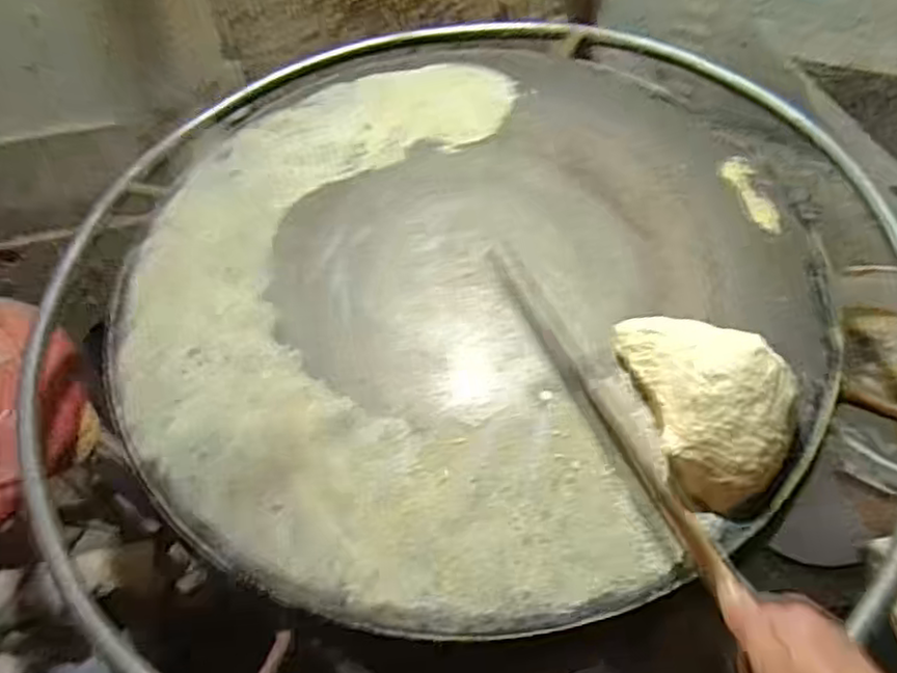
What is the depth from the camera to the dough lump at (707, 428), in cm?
53.0
